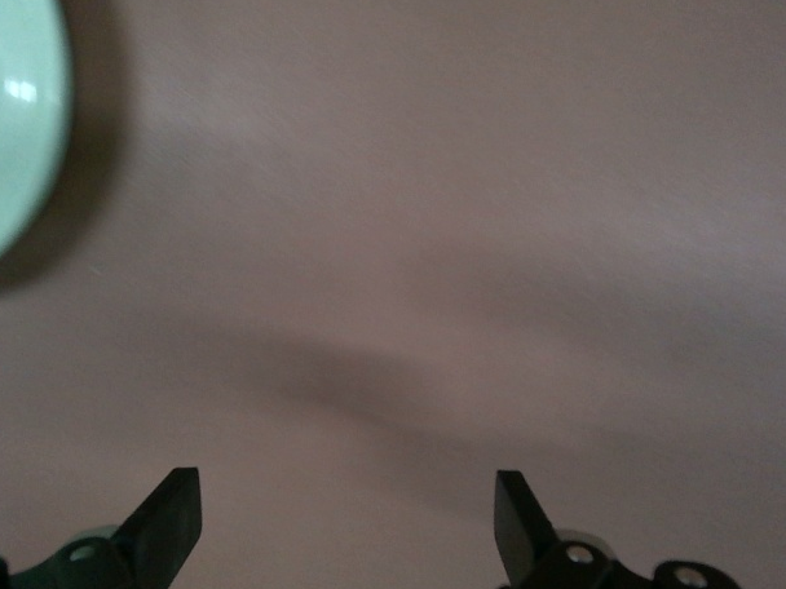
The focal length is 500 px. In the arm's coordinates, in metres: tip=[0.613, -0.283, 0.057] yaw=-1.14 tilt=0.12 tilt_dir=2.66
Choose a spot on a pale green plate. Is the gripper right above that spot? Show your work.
Pale green plate: at (17, 91)
Going straight down, the gripper lands at: (369, 424)
Offset right in the picture ~ -0.141 m
Offset up in the picture ~ 0.147 m
Picture right, in the arm's axes = (cos(yaw), sin(yaw)) = (cos(-1.14), sin(-1.14)) = (0.418, -0.909)
Picture up, in the arm's axes = (-sin(yaw), cos(yaw)) = (0.909, 0.418)
Move = offset right * picture right + offset up * picture up = -0.141 * (0.418, -0.909) + 0.147 * (0.909, 0.418) = (0.075, 0.190) m
Goal = tip + move = (0.613, -0.283) + (0.075, 0.190) = (0.688, -0.093) m
Distance to move = sqrt(0.075**2 + 0.190**2) = 0.204 m
Lined up (within 0.02 m)? 0.204 >= 0.02, so no
